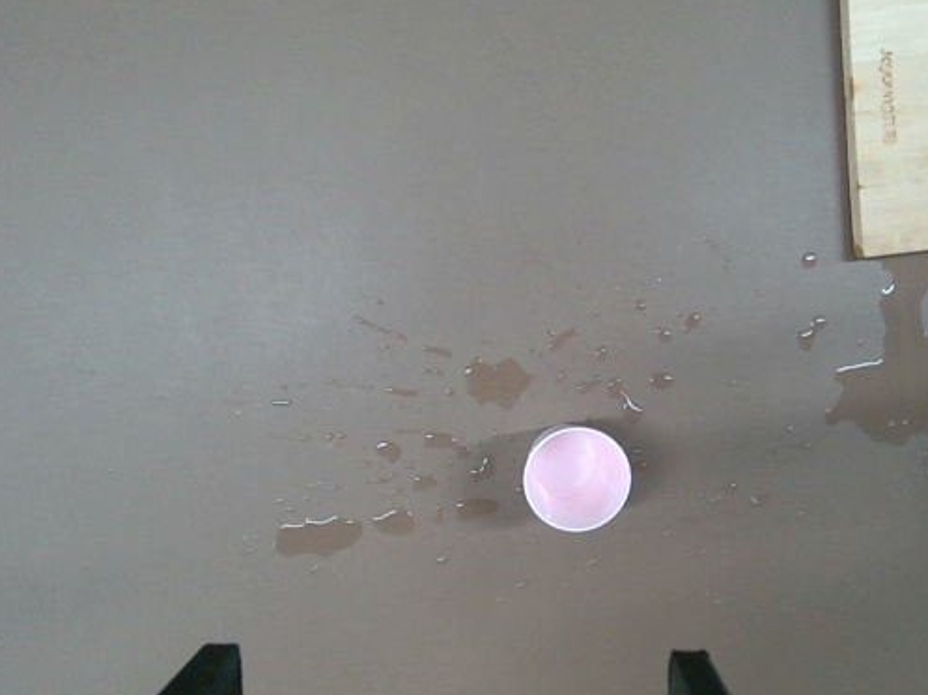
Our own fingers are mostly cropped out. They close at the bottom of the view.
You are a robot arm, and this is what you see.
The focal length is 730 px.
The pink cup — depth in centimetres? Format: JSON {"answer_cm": 57.3}
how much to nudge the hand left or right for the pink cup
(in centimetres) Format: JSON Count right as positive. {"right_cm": 6.9}
